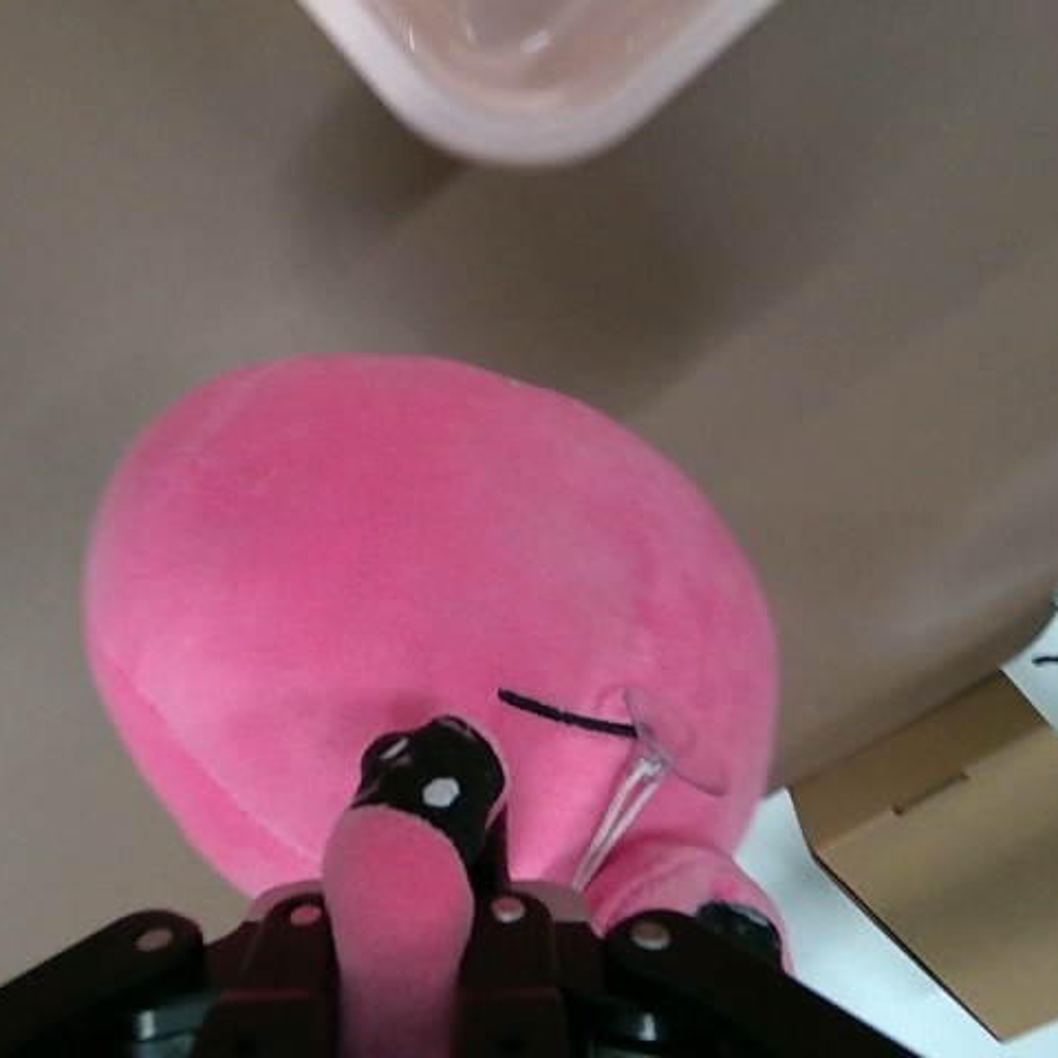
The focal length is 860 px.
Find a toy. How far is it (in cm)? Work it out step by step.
Location: (355, 552)
Edges: (143, 772), (755, 581)
Size in the image = √((755 − 143)² + (772 − 581)²) = 641 px
Physical size ≈ 11.7 cm
Distance = focal length × physical size ÷ size in the image = 860 × 11.7 ÷ 641 = 15.7 cm
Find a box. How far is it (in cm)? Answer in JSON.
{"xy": [966, 832], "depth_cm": 55.0}
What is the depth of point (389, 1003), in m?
0.10
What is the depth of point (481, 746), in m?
0.11
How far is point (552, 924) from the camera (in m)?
0.12
